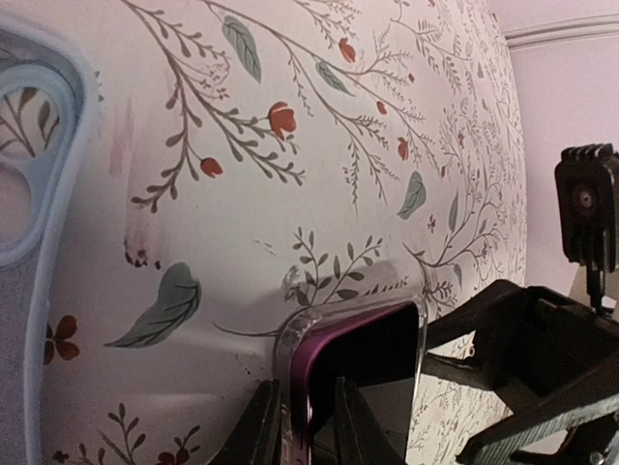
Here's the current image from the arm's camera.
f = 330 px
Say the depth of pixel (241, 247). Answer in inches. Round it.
4 in

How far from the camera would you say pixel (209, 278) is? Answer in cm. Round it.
8 cm

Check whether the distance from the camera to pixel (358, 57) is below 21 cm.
yes

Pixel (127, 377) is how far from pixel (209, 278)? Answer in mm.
34 mm

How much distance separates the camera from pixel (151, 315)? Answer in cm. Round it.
7 cm

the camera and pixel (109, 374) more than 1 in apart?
yes

